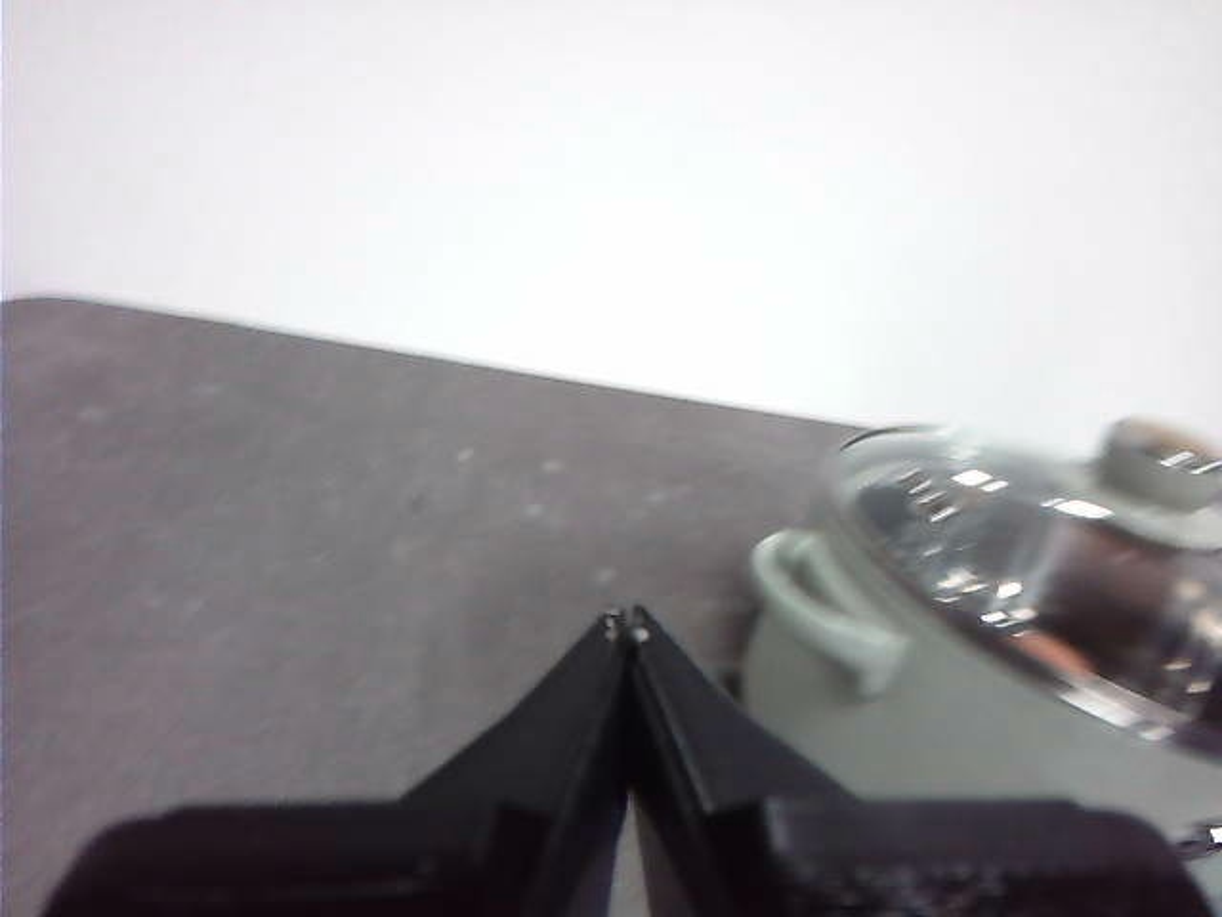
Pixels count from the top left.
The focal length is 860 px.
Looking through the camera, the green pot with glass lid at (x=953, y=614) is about 0.291 m away.
